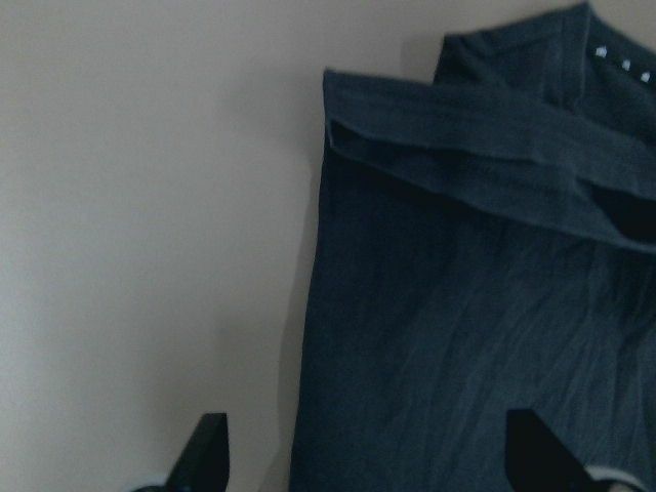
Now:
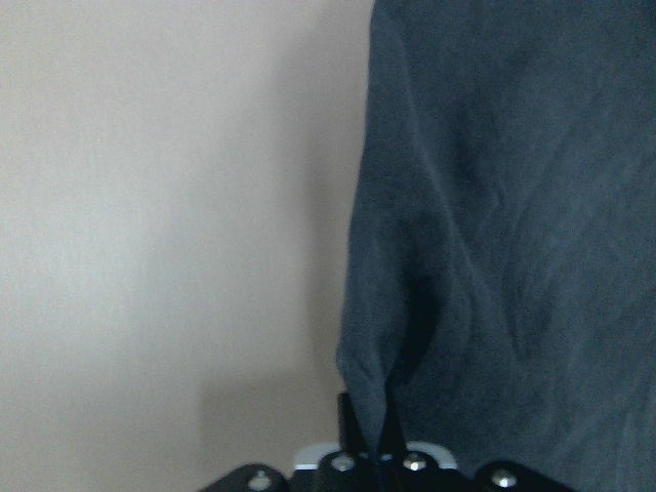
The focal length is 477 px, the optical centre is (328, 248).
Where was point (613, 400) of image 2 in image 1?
out of view
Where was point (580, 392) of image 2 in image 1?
out of view
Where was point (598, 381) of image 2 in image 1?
out of view
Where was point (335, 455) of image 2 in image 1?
out of view
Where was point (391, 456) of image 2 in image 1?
out of view
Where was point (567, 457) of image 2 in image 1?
out of view
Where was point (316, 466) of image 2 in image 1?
out of view
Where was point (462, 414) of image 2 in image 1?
out of view
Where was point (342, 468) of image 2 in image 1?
out of view
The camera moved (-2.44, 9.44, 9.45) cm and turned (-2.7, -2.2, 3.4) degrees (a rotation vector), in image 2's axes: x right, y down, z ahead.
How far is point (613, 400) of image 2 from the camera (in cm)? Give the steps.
Match in image 1: out of view, so can't triangulate
Depth ≈ 19.3 cm
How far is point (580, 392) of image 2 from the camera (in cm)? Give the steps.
Match in image 1: out of view, so can't triangulate
Depth ≈ 19.0 cm
